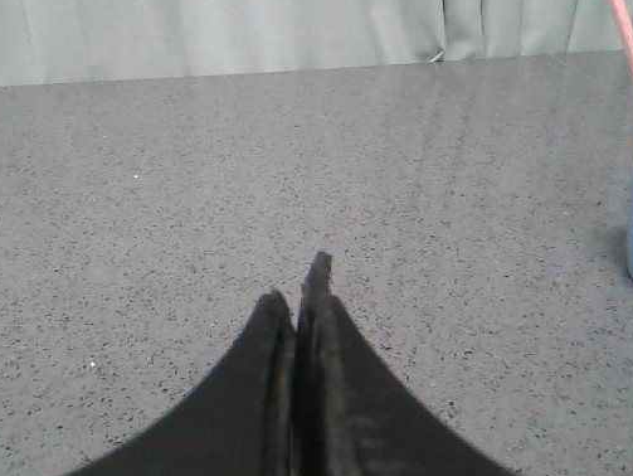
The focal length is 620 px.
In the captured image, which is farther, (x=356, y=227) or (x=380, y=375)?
(x=356, y=227)

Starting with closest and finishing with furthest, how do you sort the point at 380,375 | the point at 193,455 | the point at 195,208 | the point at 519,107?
the point at 193,455 < the point at 380,375 < the point at 195,208 < the point at 519,107

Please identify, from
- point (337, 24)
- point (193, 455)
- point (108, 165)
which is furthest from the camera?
point (337, 24)

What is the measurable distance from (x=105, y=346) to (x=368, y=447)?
0.34 m

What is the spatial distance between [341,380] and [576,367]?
31.6 centimetres

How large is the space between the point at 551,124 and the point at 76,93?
1.814 ft

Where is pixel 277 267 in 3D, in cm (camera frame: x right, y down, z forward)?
(-2.8, 2.1, 44.0)

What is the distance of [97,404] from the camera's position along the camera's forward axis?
0.34 m

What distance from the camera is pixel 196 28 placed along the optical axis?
767 millimetres

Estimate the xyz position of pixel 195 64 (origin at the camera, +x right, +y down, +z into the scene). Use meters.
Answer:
(-0.158, -0.226, 0.791)

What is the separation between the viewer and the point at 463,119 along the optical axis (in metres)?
0.66

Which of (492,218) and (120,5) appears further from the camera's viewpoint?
(120,5)

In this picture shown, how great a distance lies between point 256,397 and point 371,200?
448 mm

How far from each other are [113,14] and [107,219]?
35.8cm

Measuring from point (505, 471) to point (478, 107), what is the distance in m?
0.67

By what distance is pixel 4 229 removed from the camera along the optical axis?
487 millimetres

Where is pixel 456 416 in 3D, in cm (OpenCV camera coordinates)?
(7.2, 9.2, 33.0)

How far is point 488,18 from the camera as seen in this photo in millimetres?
813

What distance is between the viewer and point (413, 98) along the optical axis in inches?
28.17

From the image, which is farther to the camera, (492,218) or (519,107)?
(519,107)

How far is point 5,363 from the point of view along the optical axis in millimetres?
365

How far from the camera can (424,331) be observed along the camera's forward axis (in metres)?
0.38

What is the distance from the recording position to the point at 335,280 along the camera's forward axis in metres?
0.43
